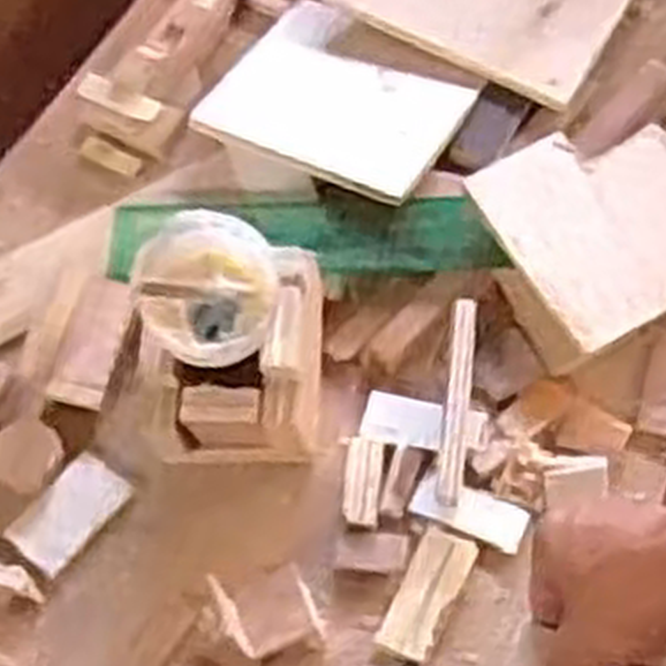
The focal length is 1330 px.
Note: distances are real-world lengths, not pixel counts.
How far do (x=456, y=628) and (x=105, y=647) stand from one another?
178 mm

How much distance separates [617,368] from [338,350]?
15.3cm

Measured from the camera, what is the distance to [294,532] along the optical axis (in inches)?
27.62

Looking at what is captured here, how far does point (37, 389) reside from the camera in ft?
2.358

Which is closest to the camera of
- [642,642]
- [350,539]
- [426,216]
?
[642,642]

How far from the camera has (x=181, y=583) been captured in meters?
0.692

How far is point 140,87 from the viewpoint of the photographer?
31.77 inches

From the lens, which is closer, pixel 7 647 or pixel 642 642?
pixel 642 642

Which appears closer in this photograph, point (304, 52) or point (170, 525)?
point (170, 525)

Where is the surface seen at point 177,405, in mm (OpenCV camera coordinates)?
(-77, 36, 669)

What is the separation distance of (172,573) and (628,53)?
399 mm

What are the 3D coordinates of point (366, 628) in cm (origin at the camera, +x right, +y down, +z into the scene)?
(1.7, 14.8, 66.3)

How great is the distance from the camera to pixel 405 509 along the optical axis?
26.88 inches

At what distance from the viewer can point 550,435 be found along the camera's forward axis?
27.15 inches

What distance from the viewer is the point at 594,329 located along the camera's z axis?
685 mm

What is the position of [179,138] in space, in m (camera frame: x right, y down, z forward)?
(-0.090, -0.115, 0.806)

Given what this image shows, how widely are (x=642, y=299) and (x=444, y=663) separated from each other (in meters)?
0.215

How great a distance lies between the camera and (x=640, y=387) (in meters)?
0.697

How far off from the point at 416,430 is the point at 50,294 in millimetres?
215

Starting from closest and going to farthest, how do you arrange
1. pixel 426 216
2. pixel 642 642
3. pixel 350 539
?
pixel 642 642 < pixel 350 539 < pixel 426 216

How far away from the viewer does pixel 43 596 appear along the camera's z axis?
691mm

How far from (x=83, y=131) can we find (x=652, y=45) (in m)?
0.345
